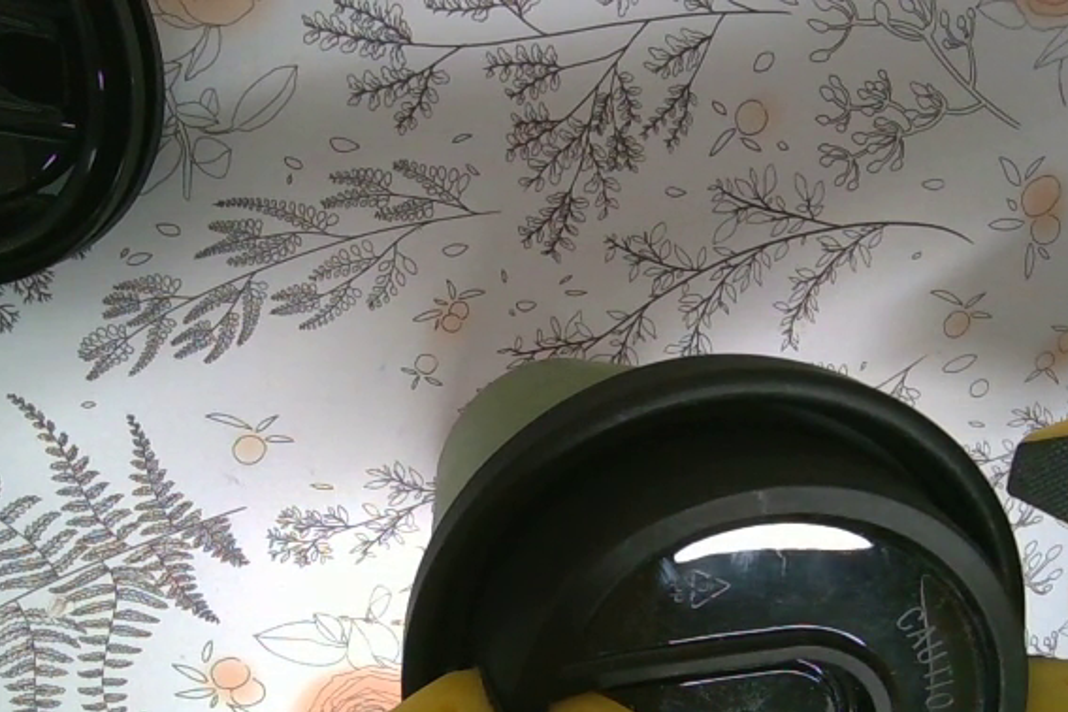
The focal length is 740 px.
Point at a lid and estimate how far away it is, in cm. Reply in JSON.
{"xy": [737, 545], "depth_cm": 8.7}
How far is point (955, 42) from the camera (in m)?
0.198
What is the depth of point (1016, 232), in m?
0.215
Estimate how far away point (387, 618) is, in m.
0.214
